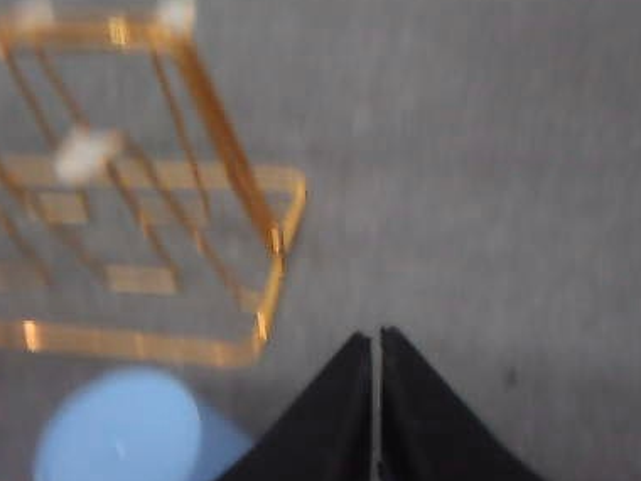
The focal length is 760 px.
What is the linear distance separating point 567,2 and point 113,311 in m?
0.373

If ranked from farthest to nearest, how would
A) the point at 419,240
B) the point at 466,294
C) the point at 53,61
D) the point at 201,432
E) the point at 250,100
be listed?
the point at 53,61 > the point at 250,100 > the point at 419,240 > the point at 466,294 > the point at 201,432

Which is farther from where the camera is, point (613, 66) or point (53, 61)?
point (53, 61)

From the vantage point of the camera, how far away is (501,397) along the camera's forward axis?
36.5 centimetres

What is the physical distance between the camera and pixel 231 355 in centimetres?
40.9

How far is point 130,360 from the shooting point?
0.421 metres

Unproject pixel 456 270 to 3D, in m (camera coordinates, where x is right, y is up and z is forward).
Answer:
(0.074, -0.017, 0.413)

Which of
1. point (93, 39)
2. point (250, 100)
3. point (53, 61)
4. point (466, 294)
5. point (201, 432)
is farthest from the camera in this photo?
point (53, 61)

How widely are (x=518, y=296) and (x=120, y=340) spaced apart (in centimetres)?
21.5

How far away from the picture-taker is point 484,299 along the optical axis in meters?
0.398

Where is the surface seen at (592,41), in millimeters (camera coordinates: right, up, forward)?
(185, 135, 501)

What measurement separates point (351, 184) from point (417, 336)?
115 millimetres

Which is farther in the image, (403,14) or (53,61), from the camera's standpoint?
(53,61)

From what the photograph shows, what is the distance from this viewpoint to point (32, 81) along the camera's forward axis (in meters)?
0.599

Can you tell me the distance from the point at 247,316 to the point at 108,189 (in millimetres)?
148

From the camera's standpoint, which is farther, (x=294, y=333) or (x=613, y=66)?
(x=613, y=66)

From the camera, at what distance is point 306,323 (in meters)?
0.412

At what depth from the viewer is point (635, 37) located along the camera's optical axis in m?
0.495

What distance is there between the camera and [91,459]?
27.1cm

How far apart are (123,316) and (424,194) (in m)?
0.184

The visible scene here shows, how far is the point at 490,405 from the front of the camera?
364 millimetres

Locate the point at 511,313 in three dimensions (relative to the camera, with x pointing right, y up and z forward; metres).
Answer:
(0.098, -0.037, 0.391)

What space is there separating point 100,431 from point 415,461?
21.4cm
